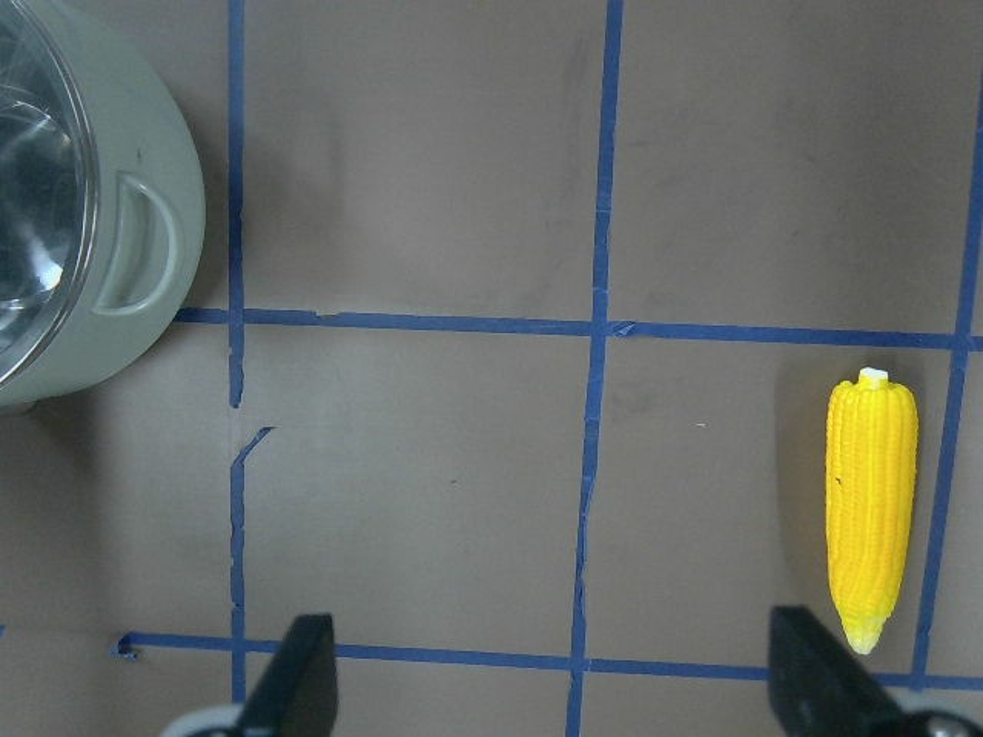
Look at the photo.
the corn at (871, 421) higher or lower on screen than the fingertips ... Higher.
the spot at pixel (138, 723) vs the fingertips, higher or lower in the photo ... Lower.
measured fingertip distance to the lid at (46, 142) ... 17 in.
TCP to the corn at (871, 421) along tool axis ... 11 in.
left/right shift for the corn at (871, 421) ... Right: 8 in.
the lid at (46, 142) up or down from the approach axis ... Up.
